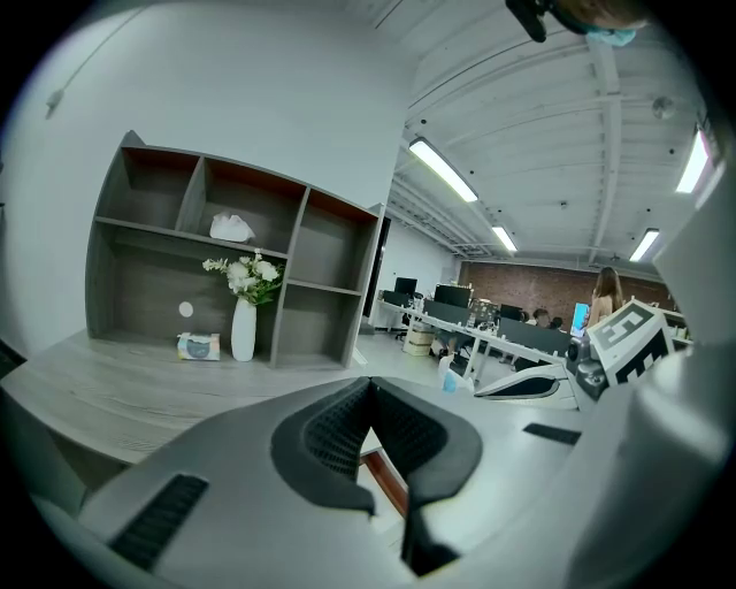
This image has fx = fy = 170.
[request] Determine whether point (344, 241) is located at a distance greater than 51 centimeters from the camera.
[reply] yes
[request] If I'm looking through this camera, how far away is point (307, 245)? Report lengths in centimeters.
[reply] 56.5 centimeters
[request] Report the depth value at point (271, 158). Report lengths in centimeters.
[reply] 44.5 centimeters
[request] Let me know the depth of point (428, 171). Report lengths in centimeters.
[reply] 213.4 centimeters
[request] Which lies at the greater depth: point (401, 208) or point (496, 196)?
[reply] point (401, 208)
[request] If I'm looking through this camera, how far away is point (247, 259)? Report lengths in centimeters.
[reply] 39.3 centimeters
[request] Estimate the real-world distance between point (428, 171) and point (401, 208). Report lengths in centimeters.
[reply] 137.5 centimeters
